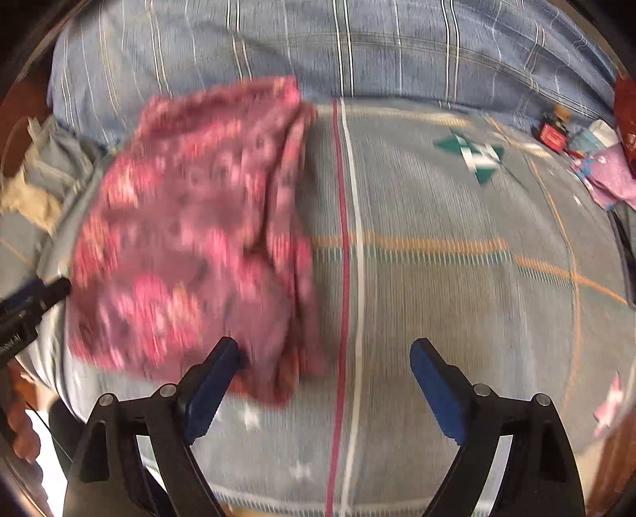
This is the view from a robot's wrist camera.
Operator: Tell me the distance between the camera and point 399,426. (in cm) No need to be exact.
Robot: approx. 11 cm
Operator: How far away from the viewer does point 297,297 sit, in cm? No need to be exact.
Robot: approx. 14 cm
Operator: When you look at this picture and think about how far things are from the camera, which would you say is nearer, point 452,403 or point 284,342?
Robot: point 452,403
Operator: Which object lies further away from the lens, point 441,173 or point 332,130?
Robot: point 332,130
